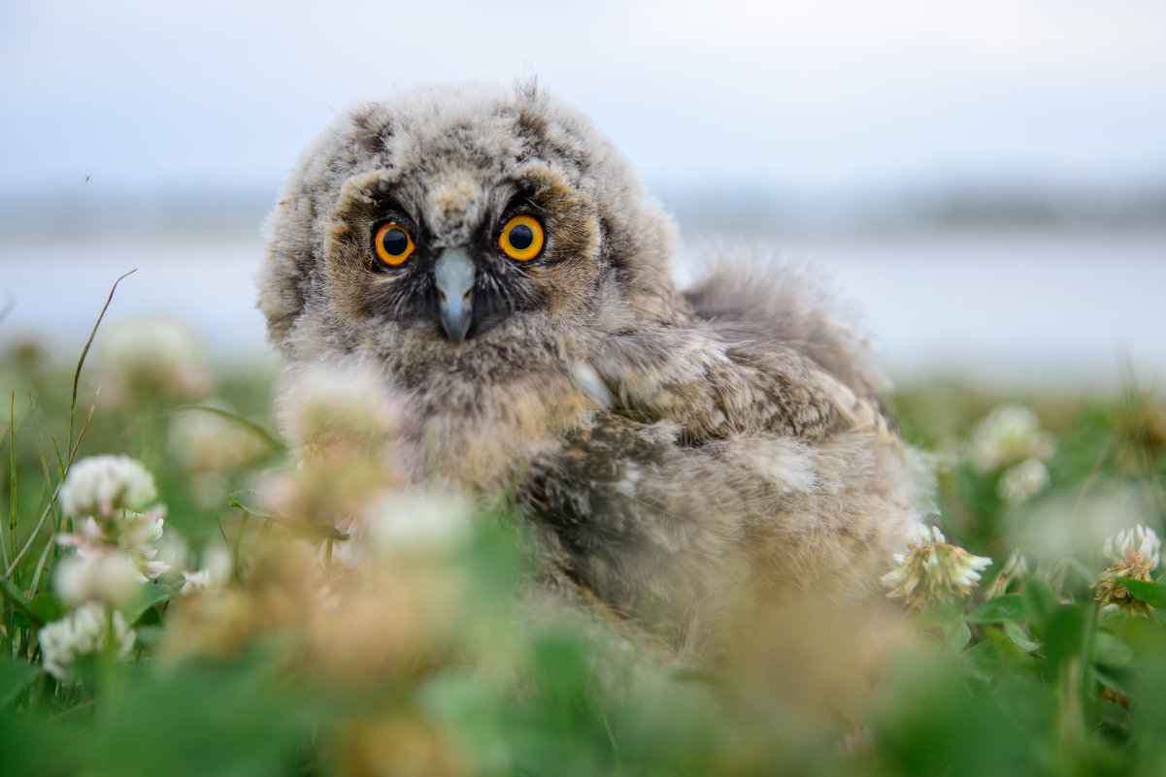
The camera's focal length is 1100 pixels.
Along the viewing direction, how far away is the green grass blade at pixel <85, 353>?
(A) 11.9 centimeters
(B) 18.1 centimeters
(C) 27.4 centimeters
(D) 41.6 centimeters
B
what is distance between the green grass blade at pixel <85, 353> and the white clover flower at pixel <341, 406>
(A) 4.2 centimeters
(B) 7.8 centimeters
A
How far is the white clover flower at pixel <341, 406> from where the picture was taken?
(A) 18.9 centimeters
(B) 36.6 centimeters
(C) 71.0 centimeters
A
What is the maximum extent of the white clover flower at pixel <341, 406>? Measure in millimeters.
22 millimeters
